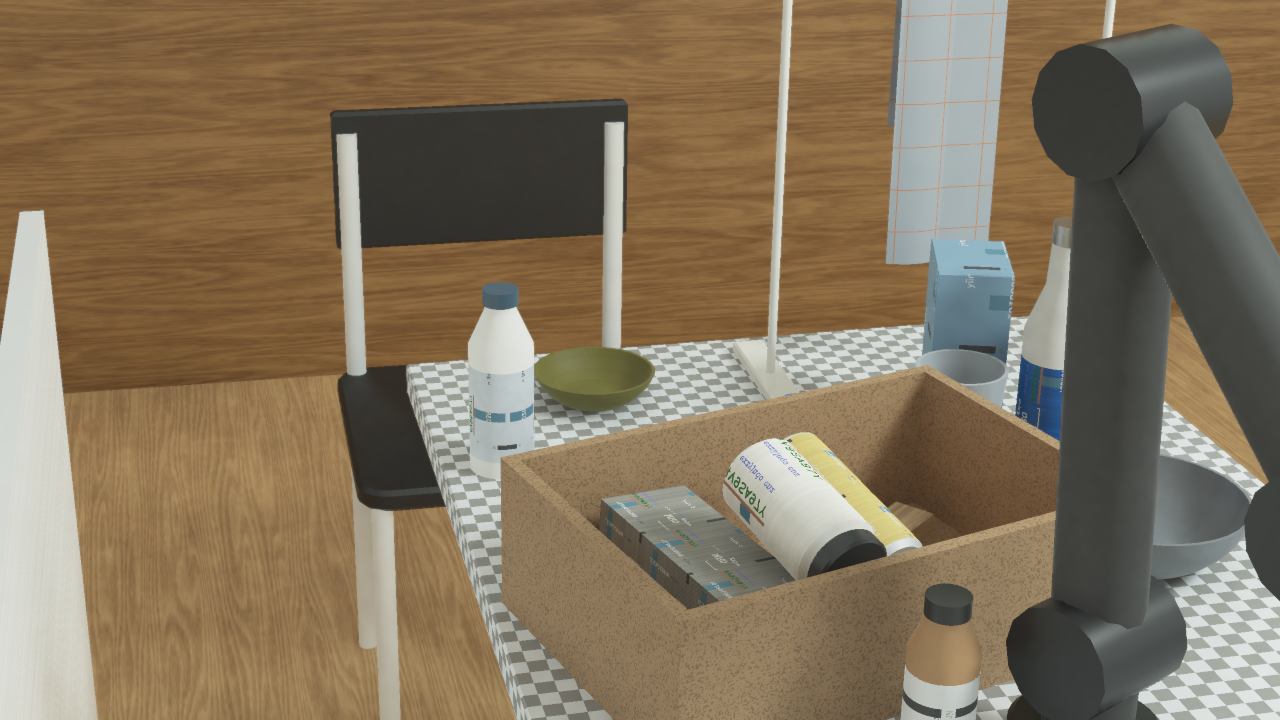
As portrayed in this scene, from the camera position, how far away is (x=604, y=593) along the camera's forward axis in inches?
50.52

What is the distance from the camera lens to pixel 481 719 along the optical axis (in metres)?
2.84

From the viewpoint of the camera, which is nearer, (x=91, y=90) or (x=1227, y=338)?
(x=1227, y=338)

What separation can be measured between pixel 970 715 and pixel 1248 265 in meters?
0.36

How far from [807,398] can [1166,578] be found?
30.5cm

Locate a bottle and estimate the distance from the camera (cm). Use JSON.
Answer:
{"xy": [943, 659], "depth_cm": 120.7}

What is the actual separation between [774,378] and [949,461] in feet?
0.98

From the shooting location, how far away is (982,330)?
164.2 centimetres

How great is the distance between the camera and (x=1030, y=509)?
4.819 feet

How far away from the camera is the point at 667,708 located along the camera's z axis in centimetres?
123.0

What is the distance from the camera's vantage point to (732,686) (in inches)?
48.47

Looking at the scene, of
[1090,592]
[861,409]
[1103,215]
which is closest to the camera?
[1103,215]

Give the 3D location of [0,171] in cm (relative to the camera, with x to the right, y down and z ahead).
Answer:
(-121.2, -35.7, 368.8)

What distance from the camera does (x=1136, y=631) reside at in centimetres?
119.7

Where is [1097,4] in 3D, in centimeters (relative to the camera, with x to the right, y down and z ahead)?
(95.0, -73.8, 404.1)

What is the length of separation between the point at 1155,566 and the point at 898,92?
1.675 feet

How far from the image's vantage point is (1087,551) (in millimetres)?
1179

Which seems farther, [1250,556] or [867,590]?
[867,590]
